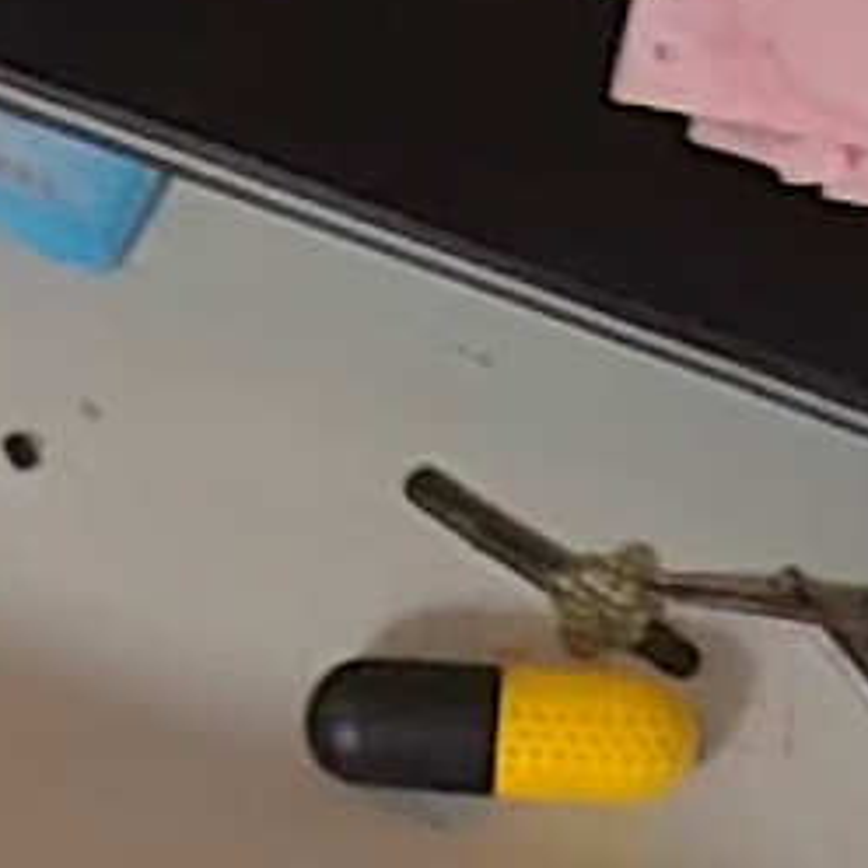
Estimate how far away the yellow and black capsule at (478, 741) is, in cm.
52.5
